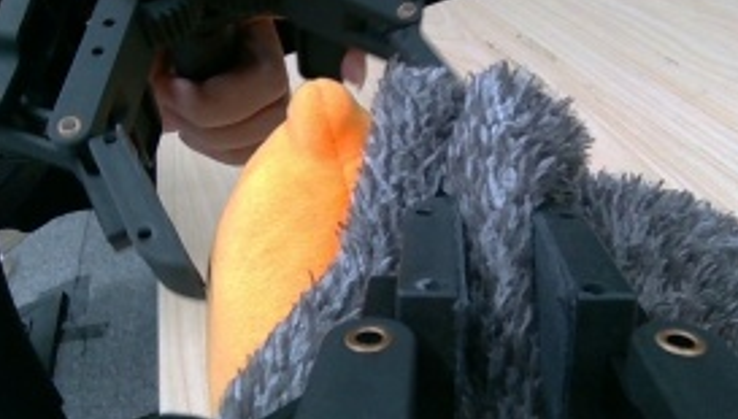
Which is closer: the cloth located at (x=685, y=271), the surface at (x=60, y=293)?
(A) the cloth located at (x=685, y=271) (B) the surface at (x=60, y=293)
(A)
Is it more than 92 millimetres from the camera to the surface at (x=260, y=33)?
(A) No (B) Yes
(B)
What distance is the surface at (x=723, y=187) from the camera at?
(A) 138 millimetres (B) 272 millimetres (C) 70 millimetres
(B)
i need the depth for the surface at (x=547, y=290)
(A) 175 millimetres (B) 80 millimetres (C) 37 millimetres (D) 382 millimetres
(B)
